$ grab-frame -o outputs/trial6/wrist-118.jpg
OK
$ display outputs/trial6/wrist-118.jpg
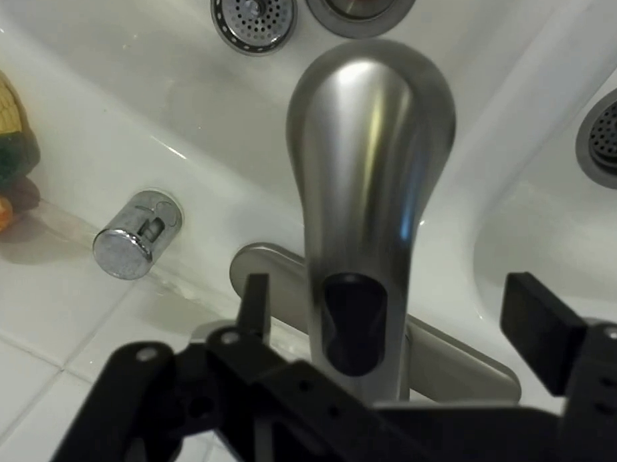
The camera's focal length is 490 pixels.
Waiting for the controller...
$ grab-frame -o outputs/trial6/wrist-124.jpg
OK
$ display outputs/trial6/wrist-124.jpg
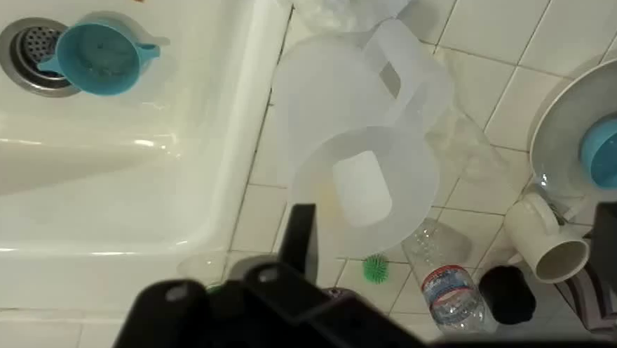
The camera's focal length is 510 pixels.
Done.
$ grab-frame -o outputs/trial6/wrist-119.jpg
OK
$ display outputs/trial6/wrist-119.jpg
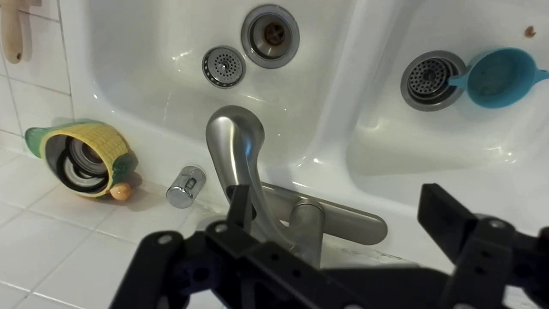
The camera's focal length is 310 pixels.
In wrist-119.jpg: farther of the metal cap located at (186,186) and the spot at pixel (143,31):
The spot at pixel (143,31).
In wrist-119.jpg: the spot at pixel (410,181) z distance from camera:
55.3 cm.
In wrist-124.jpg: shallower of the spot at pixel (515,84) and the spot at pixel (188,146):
The spot at pixel (515,84).
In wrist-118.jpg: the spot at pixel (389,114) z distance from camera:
13.4 cm.
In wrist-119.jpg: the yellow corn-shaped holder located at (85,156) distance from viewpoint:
50.5 cm.
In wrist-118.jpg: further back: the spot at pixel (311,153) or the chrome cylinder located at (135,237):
The chrome cylinder located at (135,237).
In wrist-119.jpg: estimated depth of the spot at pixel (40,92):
50.4 cm.
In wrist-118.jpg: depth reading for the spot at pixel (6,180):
34.6 cm.
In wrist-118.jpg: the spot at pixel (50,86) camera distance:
33.8 cm.
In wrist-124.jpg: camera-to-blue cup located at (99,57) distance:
70.2 cm.
